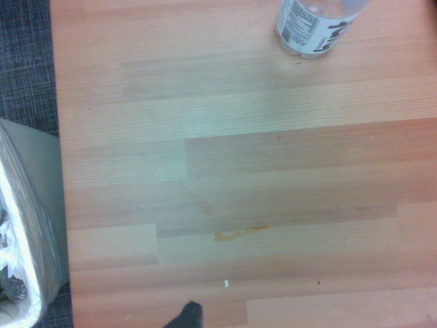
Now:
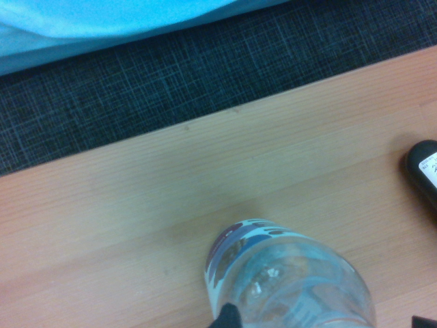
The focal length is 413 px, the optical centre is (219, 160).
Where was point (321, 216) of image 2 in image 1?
[363, 10]
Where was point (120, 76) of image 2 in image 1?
out of view
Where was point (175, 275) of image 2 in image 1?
[254, 28]
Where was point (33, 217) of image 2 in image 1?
out of view
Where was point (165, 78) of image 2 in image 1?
out of view
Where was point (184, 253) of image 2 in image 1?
[264, 14]
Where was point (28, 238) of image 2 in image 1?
out of view
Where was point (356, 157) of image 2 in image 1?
out of view
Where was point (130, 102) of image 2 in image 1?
out of view
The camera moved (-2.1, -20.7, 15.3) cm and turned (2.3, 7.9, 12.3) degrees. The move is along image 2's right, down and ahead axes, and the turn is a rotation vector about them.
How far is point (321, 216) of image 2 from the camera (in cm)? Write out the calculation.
Match in image 1: (363, 10)
Lens distortion: small
Without the rotation = (363, 10) rotated by (-2.3, -7.9, -12.3) degrees = (269, 13)
Disparity in y = 13 - 216 = -203 px
Pixels from centre = 13 - 160 = -147 px
Depth = (focal length · move down - pixels from centre · move ahead) / disparity = (413 · (-20.7) - (-147) · 15.3) / (-203) = (-8549.1 - (-2249.1)) / (-203) = -6300 / (-203) = 31.0 cm
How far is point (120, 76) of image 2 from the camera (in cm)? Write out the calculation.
Match in image 1: out of view, so can't triangulate
Estimated depth ≈ 79.0 cm
